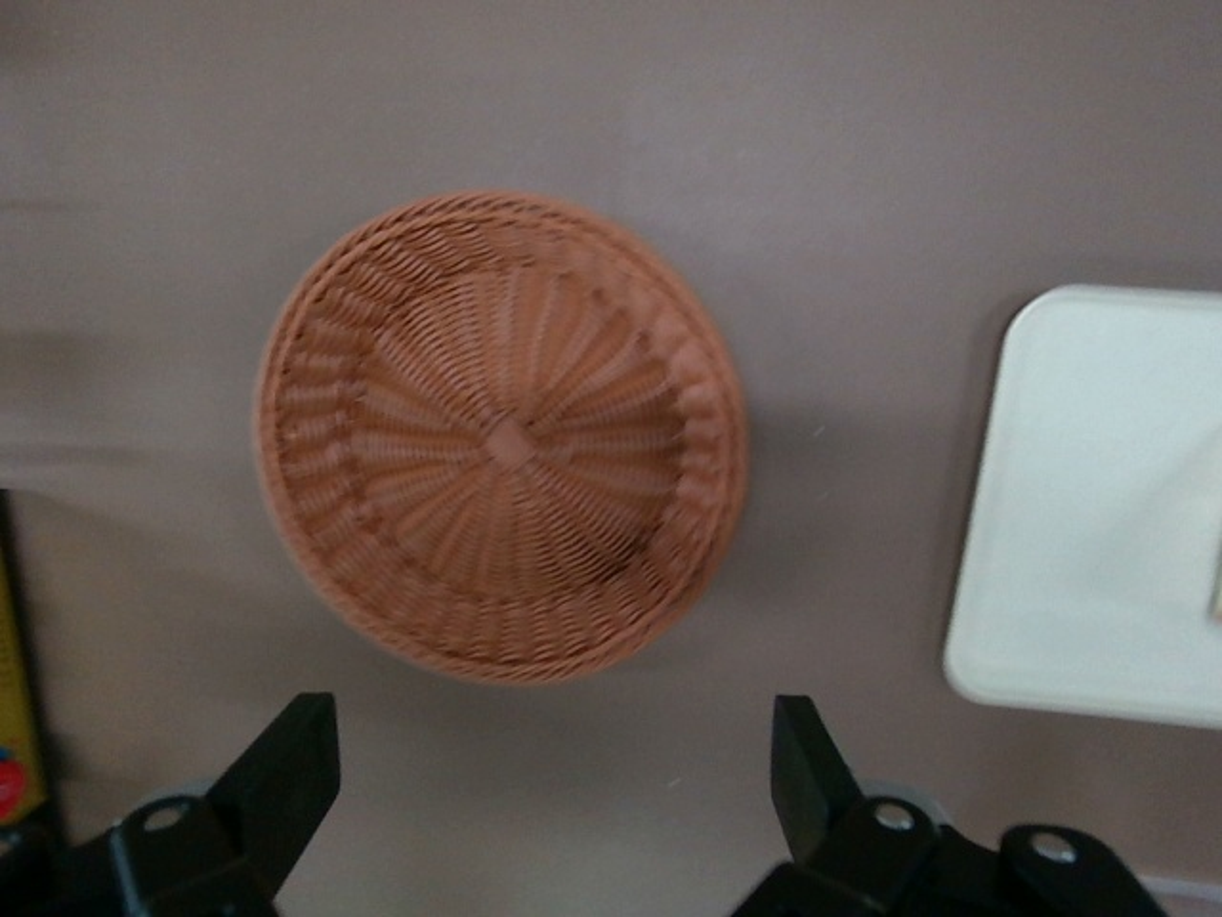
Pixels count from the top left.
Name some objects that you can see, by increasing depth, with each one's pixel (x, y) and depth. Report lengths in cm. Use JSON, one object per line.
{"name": "white plastic tray", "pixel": [1093, 553], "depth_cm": 46.2}
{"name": "brown wicker basket", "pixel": [501, 436], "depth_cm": 47.2}

